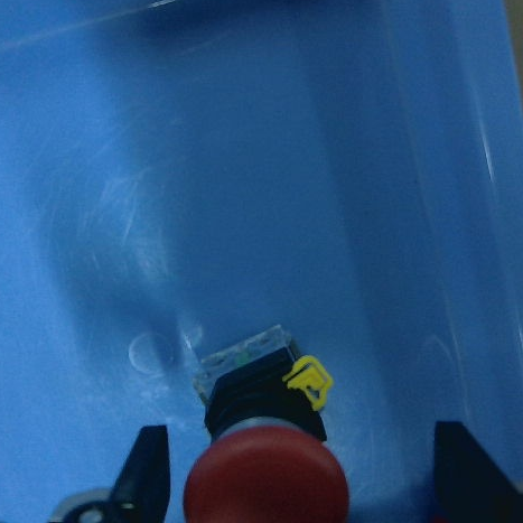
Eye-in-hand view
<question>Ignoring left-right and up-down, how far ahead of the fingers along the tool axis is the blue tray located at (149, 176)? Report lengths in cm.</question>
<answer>2.3 centimeters</answer>
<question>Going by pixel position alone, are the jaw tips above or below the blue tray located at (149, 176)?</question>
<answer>Below</answer>
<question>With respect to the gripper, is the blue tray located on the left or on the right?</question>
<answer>Left</answer>
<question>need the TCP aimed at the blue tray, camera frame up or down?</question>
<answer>Up</answer>
